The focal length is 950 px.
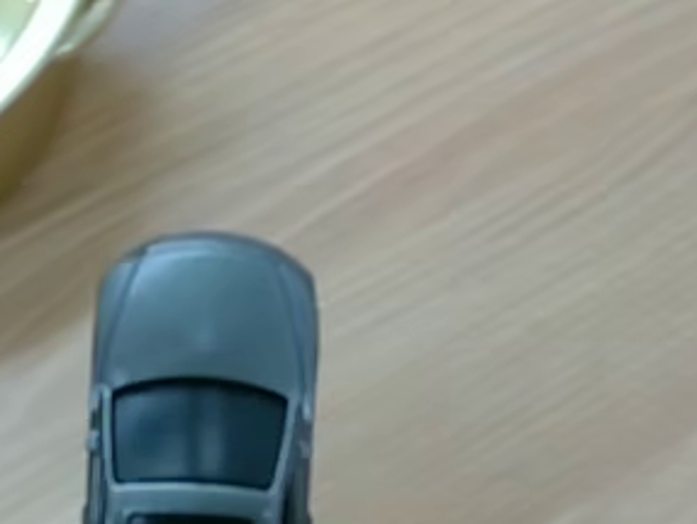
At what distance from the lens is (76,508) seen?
0.799 ft

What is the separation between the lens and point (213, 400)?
0.338 ft

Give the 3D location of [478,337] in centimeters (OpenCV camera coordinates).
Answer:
(3.7, 2.2, 27.1)

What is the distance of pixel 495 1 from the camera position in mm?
315

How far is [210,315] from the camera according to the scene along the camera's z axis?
4.11 inches

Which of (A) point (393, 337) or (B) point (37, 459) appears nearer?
(B) point (37, 459)

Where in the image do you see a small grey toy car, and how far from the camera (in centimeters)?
(193, 508), 10.2 centimeters

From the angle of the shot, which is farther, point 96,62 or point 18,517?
point 96,62

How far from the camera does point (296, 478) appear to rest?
10.5 centimetres

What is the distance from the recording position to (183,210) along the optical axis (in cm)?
27.8

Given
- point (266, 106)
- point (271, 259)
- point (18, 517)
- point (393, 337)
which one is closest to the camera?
point (271, 259)

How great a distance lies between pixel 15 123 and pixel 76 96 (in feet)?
0.14

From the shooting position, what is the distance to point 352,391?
262mm

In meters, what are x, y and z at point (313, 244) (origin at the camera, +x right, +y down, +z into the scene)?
(-0.011, -0.005, 0.277)

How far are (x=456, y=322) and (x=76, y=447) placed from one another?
111 millimetres

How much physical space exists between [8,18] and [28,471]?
142mm

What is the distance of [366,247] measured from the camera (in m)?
0.28

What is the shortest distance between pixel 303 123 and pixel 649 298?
115 mm
